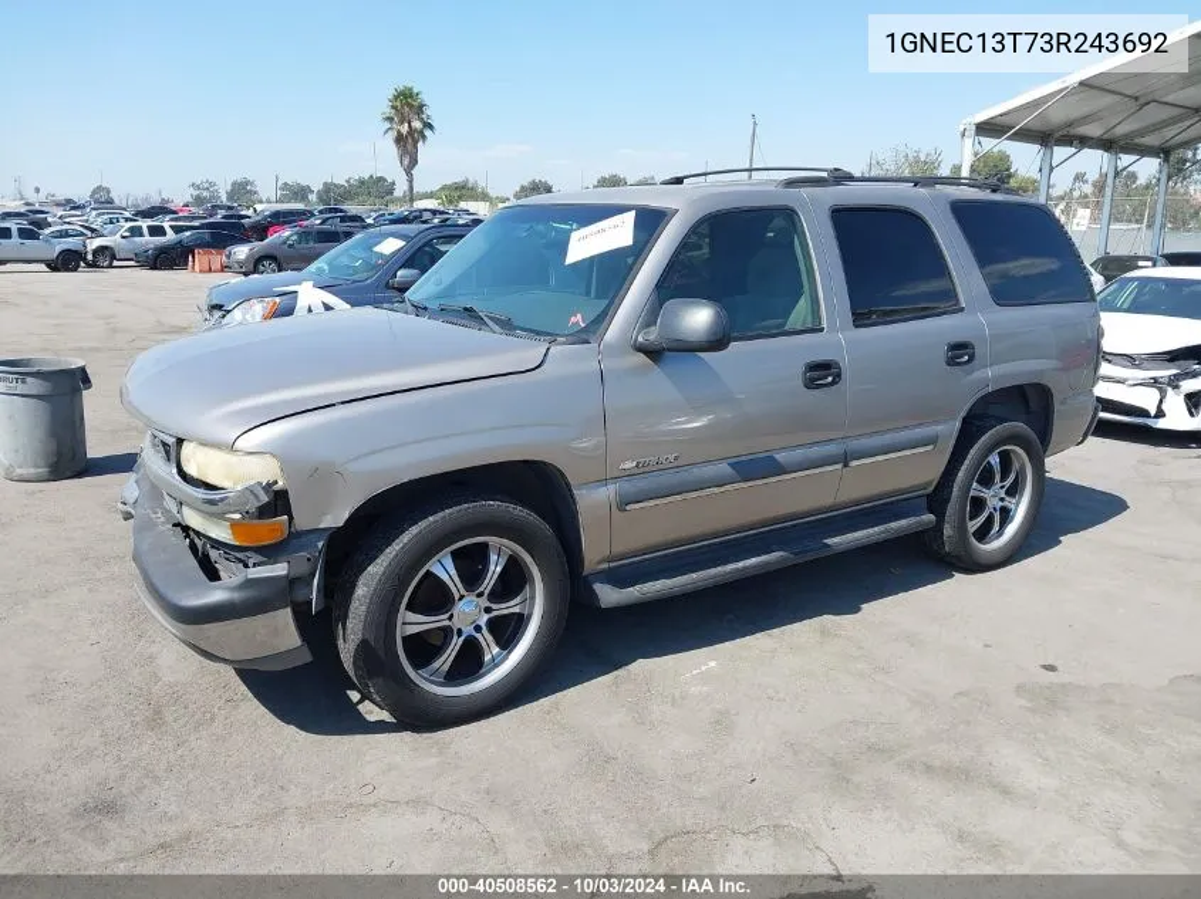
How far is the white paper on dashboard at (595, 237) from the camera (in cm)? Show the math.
Opposite edges: (564, 264), (635, 211)
Real size: about 37.4 cm
Size in pixels = sqrt((635 - 564)^2 + (264 - 211)^2) = 89 px
Focal length: about 960 px
Depth = focal length * real size / size in pixels = 960 * 37.4 / 89 = 403.4 cm
